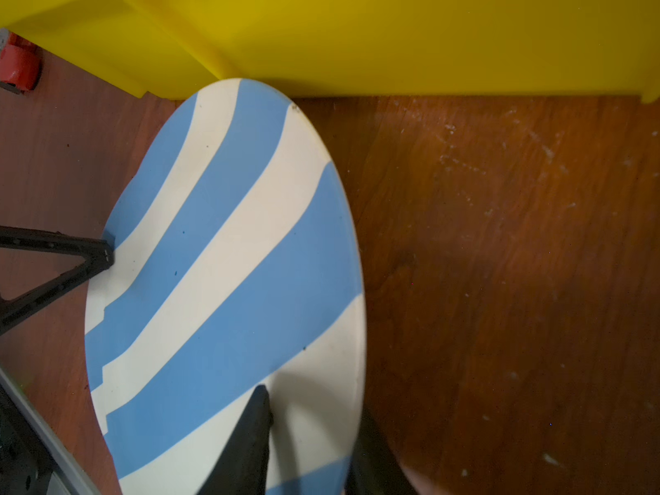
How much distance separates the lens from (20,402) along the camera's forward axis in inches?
9.29

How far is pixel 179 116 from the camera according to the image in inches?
5.69

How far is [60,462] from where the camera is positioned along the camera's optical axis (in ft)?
0.676

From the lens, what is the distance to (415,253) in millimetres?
122

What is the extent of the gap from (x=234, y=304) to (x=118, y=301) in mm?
122

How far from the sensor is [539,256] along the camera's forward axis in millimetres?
107

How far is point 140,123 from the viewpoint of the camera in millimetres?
201

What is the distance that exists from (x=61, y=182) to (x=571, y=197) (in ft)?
1.216

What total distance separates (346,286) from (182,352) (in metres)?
0.106

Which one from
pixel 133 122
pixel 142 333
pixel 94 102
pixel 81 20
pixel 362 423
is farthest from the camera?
pixel 94 102

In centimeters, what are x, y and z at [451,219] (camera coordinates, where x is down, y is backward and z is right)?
(-1.1, -11.8, 4.8)

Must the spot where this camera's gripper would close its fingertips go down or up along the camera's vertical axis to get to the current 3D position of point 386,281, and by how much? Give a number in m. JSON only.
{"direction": "up", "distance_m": 0.035}

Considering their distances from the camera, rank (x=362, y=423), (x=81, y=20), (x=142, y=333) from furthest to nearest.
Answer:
1. (x=142, y=333)
2. (x=81, y=20)
3. (x=362, y=423)

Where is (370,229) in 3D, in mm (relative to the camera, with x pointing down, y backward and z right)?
(-8, -129, 17)

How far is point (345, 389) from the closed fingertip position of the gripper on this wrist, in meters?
0.027

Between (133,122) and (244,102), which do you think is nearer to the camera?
(244,102)

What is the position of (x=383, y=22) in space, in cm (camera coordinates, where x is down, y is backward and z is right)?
(-6.0, -8.0, 1.5)

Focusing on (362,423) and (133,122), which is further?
(133,122)

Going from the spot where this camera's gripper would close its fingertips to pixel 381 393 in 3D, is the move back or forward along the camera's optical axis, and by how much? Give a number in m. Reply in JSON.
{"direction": "forward", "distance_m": 0.028}

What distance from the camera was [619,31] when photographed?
7.3 cm

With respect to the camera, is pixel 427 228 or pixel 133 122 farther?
pixel 133 122

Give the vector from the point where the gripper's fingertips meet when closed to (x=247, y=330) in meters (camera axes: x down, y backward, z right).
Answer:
(-0.018, -0.013, -0.023)

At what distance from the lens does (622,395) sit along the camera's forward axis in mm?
97

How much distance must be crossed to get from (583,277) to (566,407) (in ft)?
0.134

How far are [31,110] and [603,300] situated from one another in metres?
0.489

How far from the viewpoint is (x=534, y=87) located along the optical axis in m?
0.104

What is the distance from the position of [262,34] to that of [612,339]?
0.491 feet
